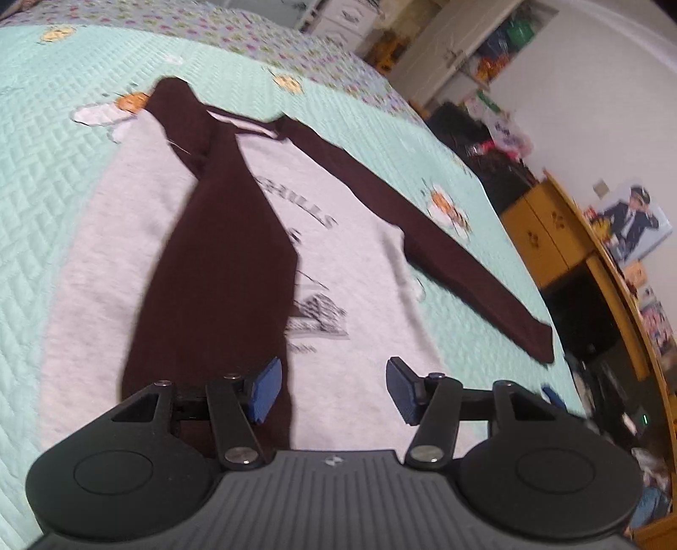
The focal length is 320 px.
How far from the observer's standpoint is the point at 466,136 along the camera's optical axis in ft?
5.118

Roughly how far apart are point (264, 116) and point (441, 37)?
270.8 centimetres

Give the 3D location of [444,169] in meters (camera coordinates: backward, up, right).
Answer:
(-0.746, 0.306, 0.286)

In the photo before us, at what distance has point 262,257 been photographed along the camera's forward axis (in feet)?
0.819

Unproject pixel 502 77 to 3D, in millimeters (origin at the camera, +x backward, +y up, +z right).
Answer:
(-1739, 1597, 1282)

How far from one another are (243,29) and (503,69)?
2.079 metres

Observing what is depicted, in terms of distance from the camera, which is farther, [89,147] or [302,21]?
[302,21]

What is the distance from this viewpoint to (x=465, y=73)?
6.499ft

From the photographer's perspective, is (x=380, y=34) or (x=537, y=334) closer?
(x=537, y=334)

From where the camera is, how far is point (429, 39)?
2139 mm

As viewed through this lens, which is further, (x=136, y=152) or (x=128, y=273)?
(x=136, y=152)

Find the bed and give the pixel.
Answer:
(51, 178)

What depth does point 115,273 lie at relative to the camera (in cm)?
17.3

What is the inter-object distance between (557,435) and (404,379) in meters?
0.064

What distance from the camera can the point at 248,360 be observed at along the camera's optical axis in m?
0.198

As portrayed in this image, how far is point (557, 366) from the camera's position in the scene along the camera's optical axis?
505mm

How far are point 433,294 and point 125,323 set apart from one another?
341 mm

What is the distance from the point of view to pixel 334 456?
61 millimetres
